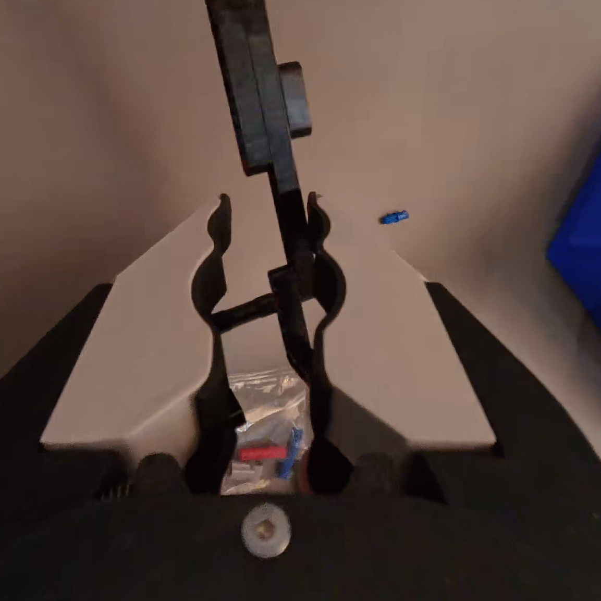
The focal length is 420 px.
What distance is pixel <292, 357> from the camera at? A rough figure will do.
It's 15 cm away.
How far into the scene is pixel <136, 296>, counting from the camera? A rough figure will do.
It's about 9 cm away.
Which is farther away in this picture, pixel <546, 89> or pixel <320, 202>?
That's pixel <546, 89>.
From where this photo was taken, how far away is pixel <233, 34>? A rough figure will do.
Its depth is about 11 cm.
